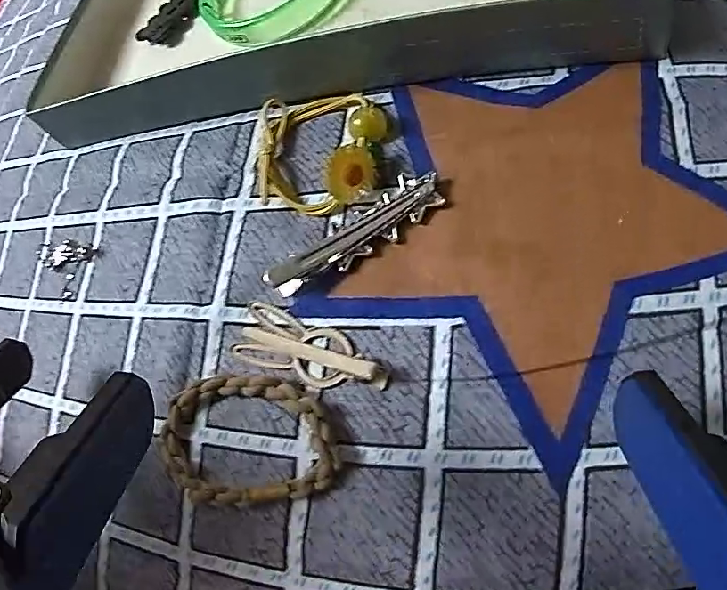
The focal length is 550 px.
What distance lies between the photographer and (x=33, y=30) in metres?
0.34

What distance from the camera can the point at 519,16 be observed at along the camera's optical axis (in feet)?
0.50

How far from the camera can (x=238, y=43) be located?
0.23 meters

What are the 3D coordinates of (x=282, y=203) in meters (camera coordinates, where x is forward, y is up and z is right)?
(0.196, 0.033, -0.029)

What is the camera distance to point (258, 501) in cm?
16.0

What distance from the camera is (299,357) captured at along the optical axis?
0.17 m

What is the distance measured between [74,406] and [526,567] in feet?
0.58

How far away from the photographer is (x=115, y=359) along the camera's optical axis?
198 millimetres

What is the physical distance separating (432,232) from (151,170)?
0.13 metres

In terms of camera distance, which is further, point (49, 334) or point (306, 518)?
point (49, 334)

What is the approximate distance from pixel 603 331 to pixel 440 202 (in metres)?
0.07

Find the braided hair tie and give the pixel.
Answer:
[255,443]

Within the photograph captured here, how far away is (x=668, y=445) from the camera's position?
85 millimetres

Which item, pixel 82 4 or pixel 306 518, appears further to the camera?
pixel 82 4

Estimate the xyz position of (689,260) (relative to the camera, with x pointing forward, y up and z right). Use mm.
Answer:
(140, 8, 95)

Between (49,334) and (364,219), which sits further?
(49,334)

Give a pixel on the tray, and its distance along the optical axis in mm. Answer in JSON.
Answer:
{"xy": [362, 52], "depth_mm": 178}

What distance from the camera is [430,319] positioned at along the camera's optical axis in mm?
163

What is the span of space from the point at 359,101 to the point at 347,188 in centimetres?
4.2
